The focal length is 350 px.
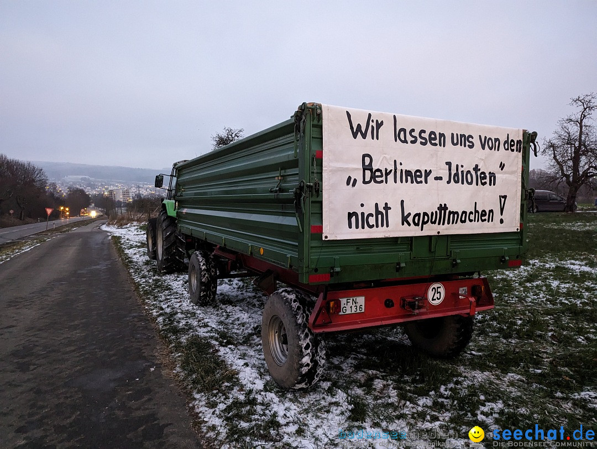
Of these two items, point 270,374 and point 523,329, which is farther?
point 523,329

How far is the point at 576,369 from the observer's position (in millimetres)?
3602

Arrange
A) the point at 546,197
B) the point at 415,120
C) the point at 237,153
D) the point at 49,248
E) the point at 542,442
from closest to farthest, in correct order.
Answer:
the point at 542,442 → the point at 415,120 → the point at 237,153 → the point at 49,248 → the point at 546,197

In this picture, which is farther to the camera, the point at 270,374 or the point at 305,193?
the point at 270,374

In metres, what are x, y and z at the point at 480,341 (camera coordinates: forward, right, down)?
(4.42, 2.28, 1.47)

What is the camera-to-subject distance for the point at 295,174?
9.86 ft

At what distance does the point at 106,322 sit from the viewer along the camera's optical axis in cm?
547

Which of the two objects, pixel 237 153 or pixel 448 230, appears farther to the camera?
pixel 237 153

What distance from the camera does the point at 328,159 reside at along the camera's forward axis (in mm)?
2893

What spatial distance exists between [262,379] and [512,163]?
335 centimetres

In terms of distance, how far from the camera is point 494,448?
8.23 feet

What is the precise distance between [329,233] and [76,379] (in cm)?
310

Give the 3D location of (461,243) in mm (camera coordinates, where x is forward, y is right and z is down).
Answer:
(3461, 1609, 191)

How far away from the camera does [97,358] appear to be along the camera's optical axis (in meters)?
4.18

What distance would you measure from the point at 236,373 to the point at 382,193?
2.35 m

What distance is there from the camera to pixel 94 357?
421cm

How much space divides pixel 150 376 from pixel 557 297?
6370 millimetres

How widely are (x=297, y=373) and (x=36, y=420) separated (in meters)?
2.23

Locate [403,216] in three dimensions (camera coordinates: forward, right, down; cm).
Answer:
(315, 94, -7)

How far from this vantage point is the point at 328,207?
9.50 ft

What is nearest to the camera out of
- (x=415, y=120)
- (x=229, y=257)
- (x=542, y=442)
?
(x=542, y=442)

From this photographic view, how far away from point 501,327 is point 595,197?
57104 mm

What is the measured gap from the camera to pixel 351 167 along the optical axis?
2.98 metres
